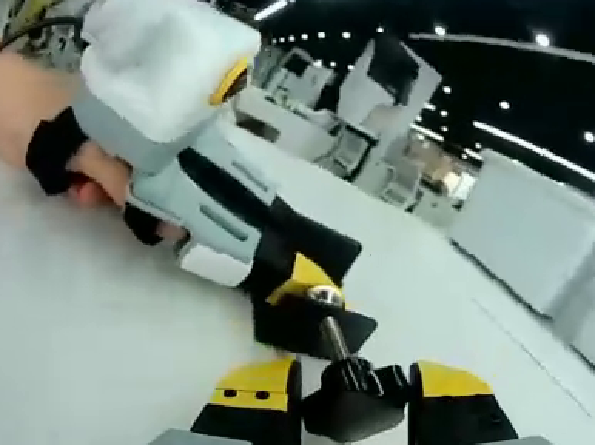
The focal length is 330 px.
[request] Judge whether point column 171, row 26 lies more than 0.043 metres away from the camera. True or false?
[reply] True.
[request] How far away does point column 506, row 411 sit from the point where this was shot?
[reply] 0.175 metres.
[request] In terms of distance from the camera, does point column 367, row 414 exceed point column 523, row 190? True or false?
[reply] False.
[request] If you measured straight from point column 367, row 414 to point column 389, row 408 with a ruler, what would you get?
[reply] 0.008 metres.
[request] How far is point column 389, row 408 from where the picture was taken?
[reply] 0.091 metres.
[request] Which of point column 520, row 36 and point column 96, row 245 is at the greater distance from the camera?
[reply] Point column 520, row 36.
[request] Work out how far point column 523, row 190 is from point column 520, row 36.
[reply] 3.107 metres.
